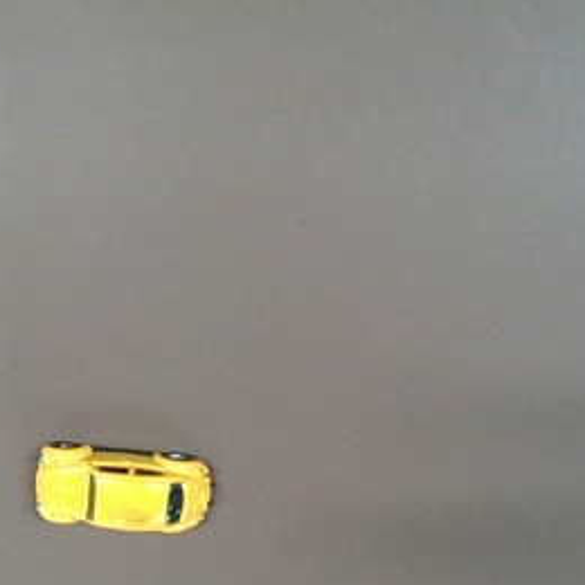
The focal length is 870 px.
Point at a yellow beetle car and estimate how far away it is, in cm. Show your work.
Position in the image: (102, 487)
Edge pixels: (36, 479), (210, 497)
Size in the image = sqrt((210 - 36)^2 + (497 - 479)^2) = 175 px
Actual size: about 10.5 cm
Distance from the camera = focal length * actual size / size in the image = 870 * 10.5 / 175 = 52.2 cm
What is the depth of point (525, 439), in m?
0.525
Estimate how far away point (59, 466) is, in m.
0.520
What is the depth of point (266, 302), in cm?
51.6
